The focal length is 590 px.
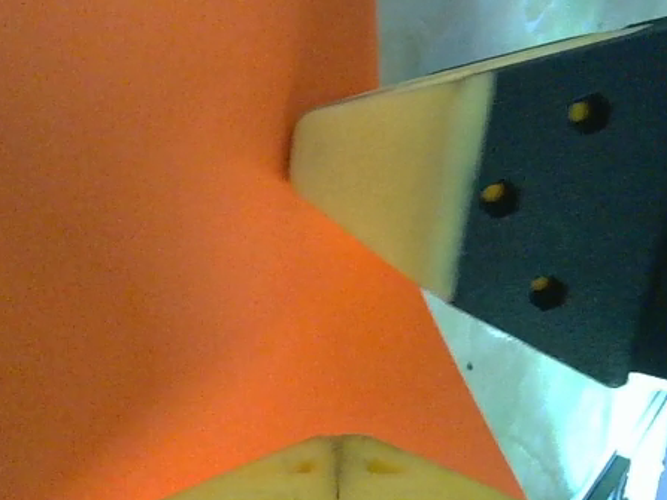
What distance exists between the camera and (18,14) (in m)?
0.07

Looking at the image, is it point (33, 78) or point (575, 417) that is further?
point (575, 417)

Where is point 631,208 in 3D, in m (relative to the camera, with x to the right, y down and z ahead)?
(0.045, -0.006, 0.089)

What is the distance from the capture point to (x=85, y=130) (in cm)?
8.2

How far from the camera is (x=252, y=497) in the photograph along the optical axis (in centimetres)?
7.1

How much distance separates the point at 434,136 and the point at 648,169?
0.03 meters

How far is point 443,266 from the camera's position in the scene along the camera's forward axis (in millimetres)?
92

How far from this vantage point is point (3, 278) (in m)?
0.08

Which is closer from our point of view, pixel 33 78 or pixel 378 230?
pixel 33 78

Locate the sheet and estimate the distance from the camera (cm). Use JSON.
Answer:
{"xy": [123, 188], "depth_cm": 8.9}

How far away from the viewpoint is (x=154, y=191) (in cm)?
9.3

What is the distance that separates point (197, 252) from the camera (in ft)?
0.34

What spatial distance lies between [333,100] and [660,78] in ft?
0.20

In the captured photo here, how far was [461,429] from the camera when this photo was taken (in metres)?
0.20

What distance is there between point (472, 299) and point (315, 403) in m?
0.06

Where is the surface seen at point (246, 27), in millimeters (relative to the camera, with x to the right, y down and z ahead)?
(-15, -38, 99)

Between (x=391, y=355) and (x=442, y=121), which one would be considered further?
(x=391, y=355)
